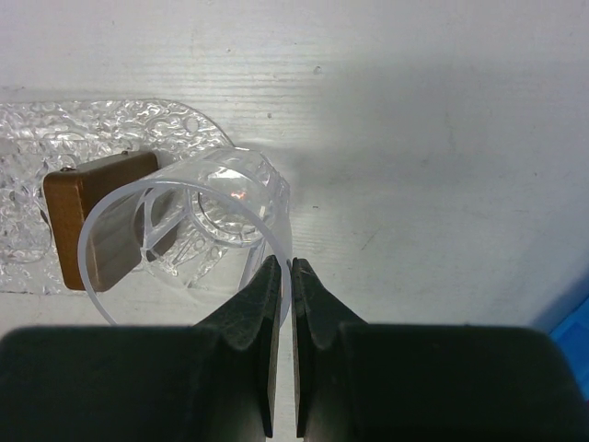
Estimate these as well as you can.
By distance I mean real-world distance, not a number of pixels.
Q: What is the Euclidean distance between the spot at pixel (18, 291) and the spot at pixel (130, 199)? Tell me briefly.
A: Somewhere around 7.1 inches.
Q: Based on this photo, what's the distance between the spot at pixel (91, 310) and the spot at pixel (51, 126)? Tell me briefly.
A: roughly 5.5 inches
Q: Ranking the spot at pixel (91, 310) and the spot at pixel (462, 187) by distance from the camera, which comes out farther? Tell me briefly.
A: The spot at pixel (91, 310) sits farther back.
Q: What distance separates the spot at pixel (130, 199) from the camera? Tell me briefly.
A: It's about 7.0 inches away.
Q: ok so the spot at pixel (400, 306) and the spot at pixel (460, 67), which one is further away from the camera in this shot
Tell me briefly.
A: The spot at pixel (400, 306), by depth.
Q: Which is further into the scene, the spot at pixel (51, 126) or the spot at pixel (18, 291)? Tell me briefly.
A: Probably the spot at pixel (18, 291).
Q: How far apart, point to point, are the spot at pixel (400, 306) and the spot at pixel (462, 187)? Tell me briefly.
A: Roughly 3.6 inches in a straight line.
